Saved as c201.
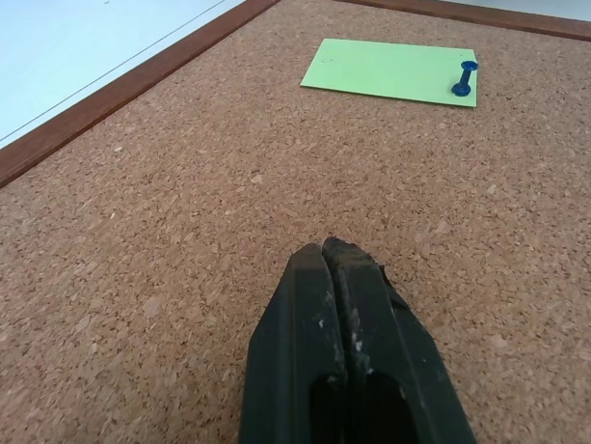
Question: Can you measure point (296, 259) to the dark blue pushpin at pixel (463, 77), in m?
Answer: 0.121

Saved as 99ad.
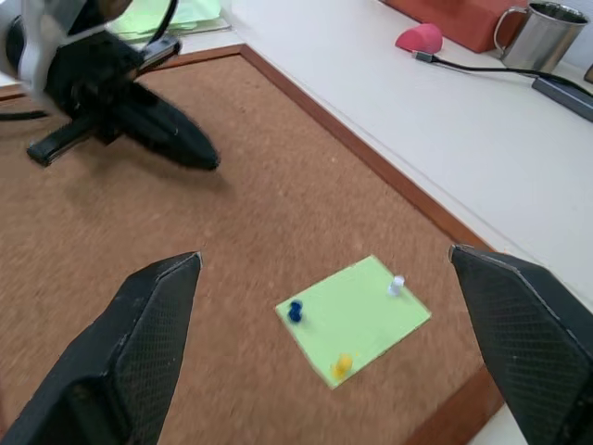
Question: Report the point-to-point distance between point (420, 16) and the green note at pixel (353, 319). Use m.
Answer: 0.572

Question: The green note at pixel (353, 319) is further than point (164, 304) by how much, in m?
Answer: 0.124

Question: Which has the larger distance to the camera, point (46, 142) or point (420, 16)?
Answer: point (420, 16)

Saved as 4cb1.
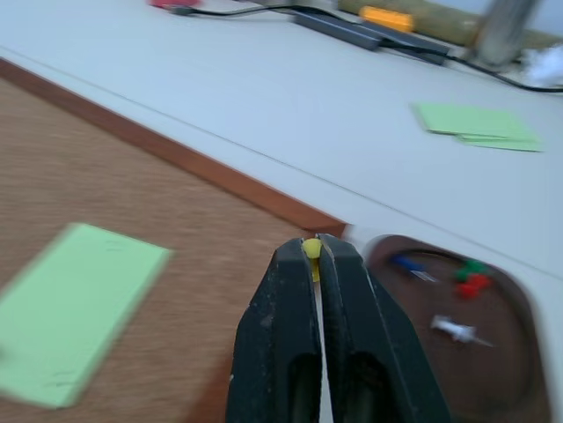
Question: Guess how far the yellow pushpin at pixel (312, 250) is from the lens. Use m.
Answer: 0.091

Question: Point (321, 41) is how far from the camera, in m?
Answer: 0.463

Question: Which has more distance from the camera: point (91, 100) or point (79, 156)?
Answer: point (91, 100)

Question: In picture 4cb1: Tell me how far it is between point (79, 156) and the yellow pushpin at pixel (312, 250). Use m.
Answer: 0.186

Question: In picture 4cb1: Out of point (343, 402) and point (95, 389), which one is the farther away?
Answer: point (95, 389)

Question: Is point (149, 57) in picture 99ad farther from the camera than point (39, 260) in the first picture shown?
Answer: yes

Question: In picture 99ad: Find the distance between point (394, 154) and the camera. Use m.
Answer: 0.335

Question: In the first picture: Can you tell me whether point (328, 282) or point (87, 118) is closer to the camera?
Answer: point (328, 282)

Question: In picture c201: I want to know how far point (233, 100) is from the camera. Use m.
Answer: 0.169

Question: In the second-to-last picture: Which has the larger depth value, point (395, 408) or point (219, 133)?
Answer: point (219, 133)

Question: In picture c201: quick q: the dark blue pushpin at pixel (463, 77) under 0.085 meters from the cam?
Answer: no

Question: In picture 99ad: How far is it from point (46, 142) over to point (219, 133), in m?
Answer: 0.121

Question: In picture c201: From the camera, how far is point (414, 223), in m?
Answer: 0.119

